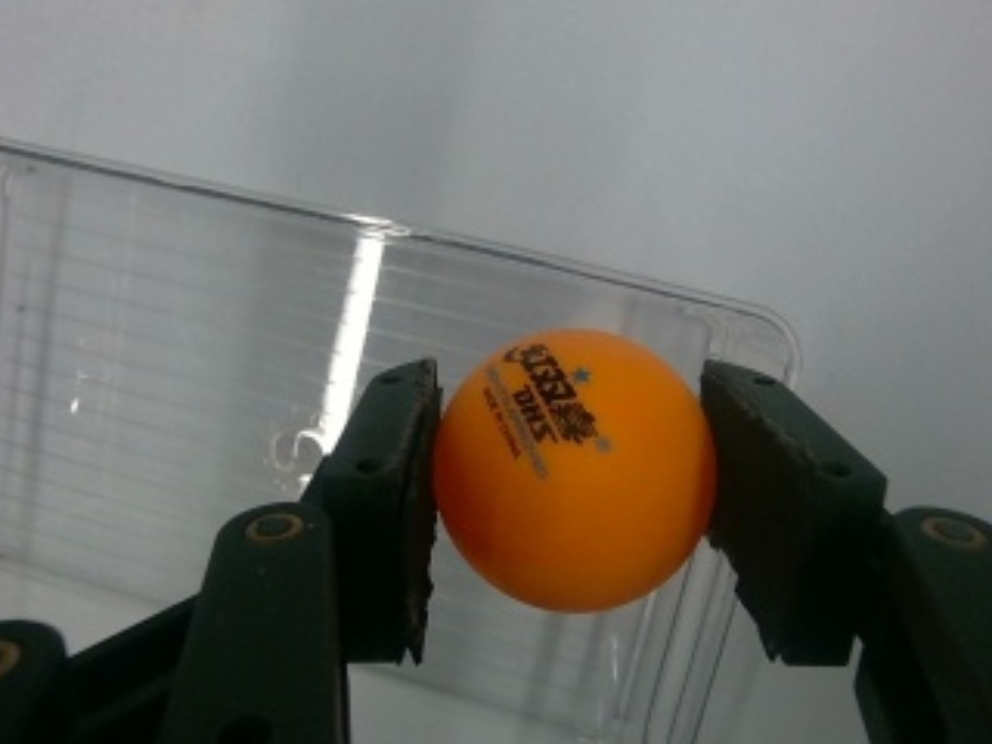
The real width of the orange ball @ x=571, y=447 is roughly 3.4 centimeters.
